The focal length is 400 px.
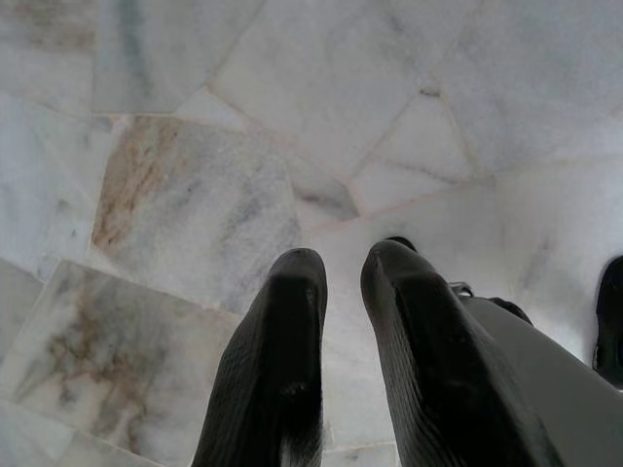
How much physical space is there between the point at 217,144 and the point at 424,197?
0.377 metres

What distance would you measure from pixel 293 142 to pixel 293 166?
0.042 meters

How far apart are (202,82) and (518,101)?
538 millimetres

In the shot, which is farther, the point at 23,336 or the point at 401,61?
the point at 23,336

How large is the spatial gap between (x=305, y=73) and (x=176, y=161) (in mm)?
285

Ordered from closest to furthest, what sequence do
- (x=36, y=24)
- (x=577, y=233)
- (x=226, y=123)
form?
(x=577, y=233), (x=226, y=123), (x=36, y=24)

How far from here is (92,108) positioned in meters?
0.781

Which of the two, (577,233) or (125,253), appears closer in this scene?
(577,233)

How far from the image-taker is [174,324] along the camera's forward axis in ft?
2.440

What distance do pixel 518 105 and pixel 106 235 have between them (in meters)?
0.774

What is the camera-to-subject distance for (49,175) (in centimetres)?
80.5

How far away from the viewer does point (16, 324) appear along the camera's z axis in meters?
0.828

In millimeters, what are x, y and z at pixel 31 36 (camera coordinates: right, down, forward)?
(-608, -427, 839)

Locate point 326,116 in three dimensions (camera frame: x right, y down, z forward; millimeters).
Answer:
(20, -202, 668)

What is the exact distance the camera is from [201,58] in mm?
716

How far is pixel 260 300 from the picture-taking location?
0.080m

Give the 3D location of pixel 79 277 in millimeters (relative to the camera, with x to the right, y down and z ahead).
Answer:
(-475, 87, 789)

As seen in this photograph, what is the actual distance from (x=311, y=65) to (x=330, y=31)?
6.5 cm

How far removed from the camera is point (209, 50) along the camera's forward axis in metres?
0.713

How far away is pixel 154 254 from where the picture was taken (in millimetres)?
748

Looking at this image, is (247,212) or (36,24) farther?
(36,24)

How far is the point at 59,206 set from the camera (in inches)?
31.41

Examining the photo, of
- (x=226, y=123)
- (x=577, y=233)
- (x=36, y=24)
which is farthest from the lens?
(x=36, y=24)
